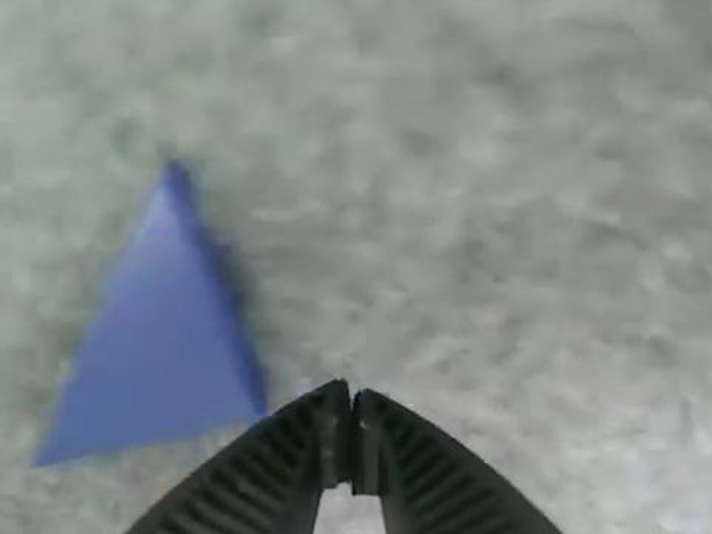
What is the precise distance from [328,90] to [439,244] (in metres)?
0.034

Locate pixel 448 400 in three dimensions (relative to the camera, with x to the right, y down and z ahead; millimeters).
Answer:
(19, 28, 140)

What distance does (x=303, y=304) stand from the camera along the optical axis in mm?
131

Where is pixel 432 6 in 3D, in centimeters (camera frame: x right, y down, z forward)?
(1.2, -4.2, 11.0)

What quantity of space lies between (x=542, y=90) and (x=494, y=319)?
1.74 inches

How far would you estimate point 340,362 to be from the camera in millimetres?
136

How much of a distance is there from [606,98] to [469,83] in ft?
0.078

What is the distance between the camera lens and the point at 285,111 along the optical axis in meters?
0.118

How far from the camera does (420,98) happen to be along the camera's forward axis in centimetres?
11.6

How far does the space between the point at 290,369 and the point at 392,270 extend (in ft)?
0.099

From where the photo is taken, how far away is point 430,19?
0.111 meters

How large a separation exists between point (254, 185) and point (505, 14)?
2.04 inches

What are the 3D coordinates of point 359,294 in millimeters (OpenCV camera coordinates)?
(1, 5, 130)

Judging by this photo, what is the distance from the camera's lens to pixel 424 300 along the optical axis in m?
0.130

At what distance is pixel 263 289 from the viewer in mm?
130

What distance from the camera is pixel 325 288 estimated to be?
0.424ft

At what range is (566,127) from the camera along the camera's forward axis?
0.117 metres
